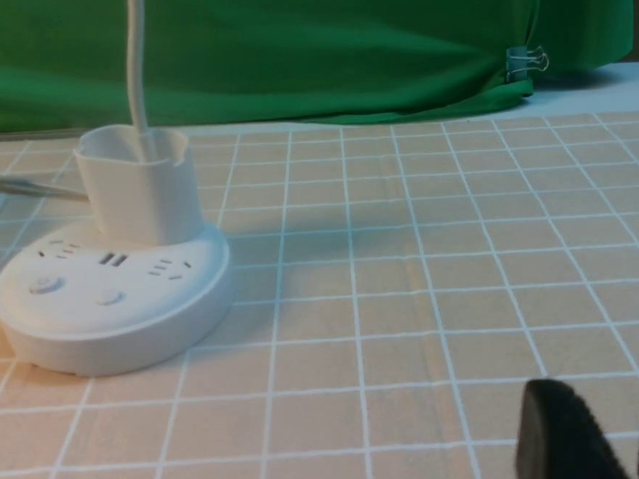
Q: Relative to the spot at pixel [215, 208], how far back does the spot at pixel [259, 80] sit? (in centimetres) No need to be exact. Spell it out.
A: Twelve centimetres
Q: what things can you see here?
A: round white device with slots, green cloth, binder clip, tiled surface, dark gripper tip
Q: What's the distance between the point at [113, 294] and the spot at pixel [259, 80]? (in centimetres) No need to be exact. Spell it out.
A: Thirty-three centimetres
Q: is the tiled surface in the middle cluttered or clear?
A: mostly clear
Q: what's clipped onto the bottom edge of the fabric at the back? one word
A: clip
